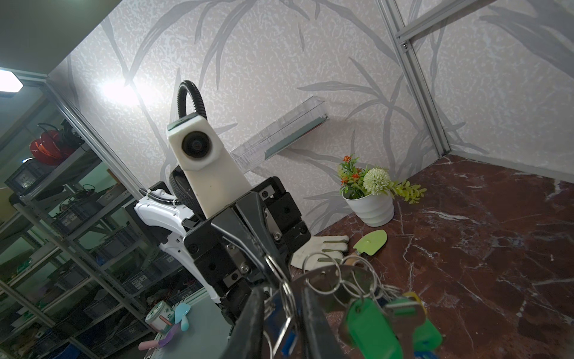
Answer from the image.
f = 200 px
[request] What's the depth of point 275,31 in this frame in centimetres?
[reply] 64
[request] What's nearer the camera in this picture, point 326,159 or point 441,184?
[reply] point 441,184
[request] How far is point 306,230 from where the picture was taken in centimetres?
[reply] 20
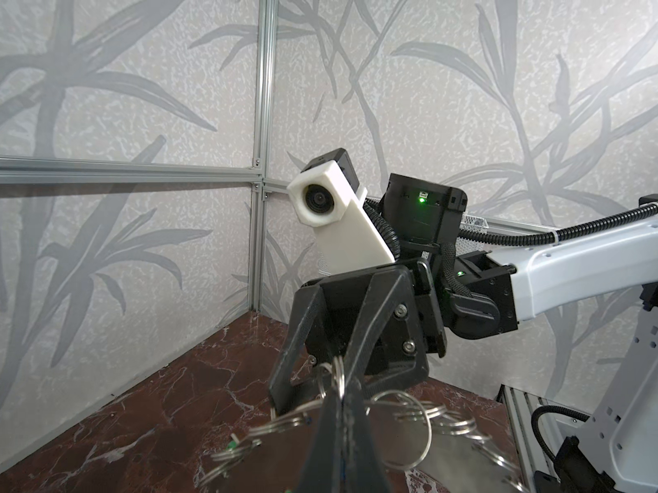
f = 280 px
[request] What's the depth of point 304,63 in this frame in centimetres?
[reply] 71
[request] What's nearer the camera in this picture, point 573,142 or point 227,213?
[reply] point 573,142
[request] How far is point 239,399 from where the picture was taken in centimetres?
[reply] 55
